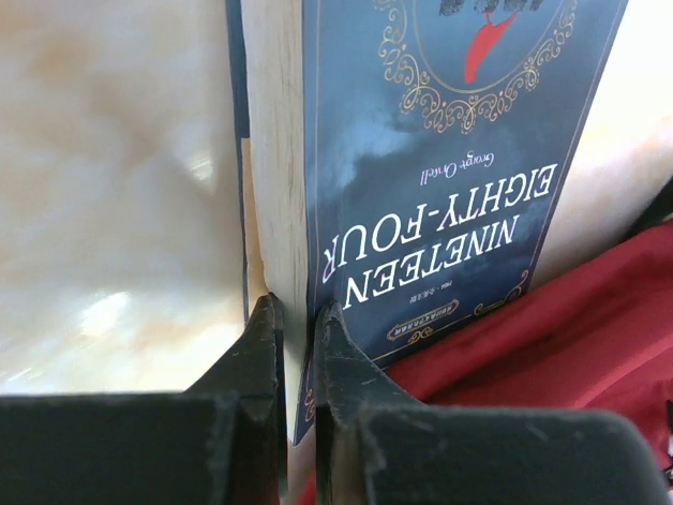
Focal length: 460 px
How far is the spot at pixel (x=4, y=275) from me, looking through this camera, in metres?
0.107 m

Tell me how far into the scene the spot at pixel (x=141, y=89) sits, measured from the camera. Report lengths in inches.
4.1 in

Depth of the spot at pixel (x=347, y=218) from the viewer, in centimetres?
13.1 cm

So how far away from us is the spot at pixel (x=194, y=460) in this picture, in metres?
0.030 m

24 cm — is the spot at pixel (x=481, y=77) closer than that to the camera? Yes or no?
Yes

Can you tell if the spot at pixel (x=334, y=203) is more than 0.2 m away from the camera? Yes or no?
No

